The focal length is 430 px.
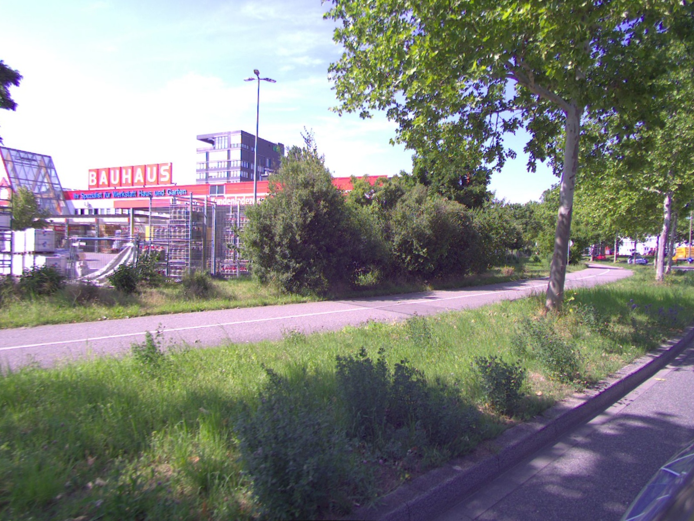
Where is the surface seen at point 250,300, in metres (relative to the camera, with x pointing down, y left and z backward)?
(1.00, 2.52, -11.16)

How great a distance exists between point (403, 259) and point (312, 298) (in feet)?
18.3

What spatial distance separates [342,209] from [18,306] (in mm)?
8814

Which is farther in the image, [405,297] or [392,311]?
[405,297]

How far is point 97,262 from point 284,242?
8.88 m

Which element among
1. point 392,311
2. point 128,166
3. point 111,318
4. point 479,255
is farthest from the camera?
point 128,166

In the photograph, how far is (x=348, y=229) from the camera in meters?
15.7

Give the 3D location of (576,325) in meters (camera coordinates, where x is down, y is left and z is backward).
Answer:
(1.18, -4.33, -8.34)

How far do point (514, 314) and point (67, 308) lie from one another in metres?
9.22

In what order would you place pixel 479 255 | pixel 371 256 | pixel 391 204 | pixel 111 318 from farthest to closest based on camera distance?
pixel 479 255, pixel 391 204, pixel 371 256, pixel 111 318

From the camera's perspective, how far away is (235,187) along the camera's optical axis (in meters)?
52.6

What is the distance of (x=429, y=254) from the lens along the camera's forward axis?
16534 millimetres

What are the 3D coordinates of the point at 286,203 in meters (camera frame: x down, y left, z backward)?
(-1.72, 1.87, -13.34)

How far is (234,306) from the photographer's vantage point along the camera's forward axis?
10494 millimetres

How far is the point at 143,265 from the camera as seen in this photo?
16546 millimetres

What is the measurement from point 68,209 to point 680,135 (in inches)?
2923

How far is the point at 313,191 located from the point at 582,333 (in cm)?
814

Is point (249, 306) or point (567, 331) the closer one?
point (567, 331)

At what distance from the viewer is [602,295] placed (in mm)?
12652

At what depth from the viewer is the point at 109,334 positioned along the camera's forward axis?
6.96 m

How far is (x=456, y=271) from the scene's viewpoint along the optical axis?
61.9 feet

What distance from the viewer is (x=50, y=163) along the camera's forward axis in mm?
67165

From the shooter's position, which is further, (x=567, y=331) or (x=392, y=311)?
(x=392, y=311)
